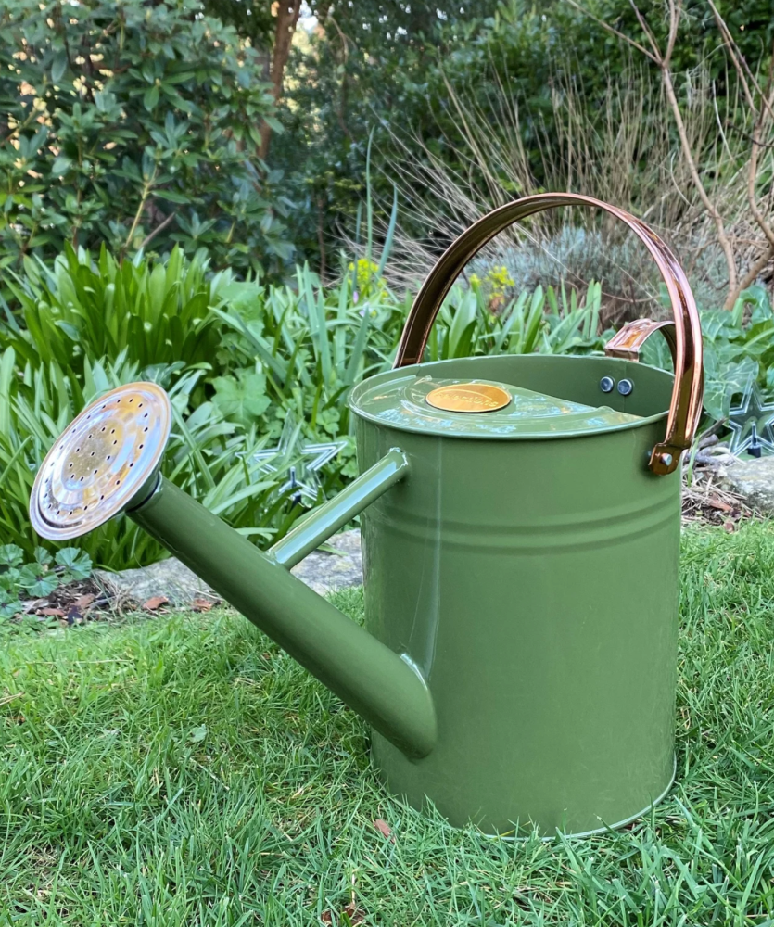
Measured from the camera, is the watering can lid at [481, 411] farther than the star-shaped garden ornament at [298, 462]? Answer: No.
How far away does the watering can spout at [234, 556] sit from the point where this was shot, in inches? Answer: ~29.3 inches.
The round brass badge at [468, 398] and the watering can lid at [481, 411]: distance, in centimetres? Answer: ~2.0 centimetres.
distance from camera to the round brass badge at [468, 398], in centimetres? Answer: ~84.9 centimetres.
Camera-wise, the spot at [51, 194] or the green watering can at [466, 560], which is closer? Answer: The green watering can at [466, 560].
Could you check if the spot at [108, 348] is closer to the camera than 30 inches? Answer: No.
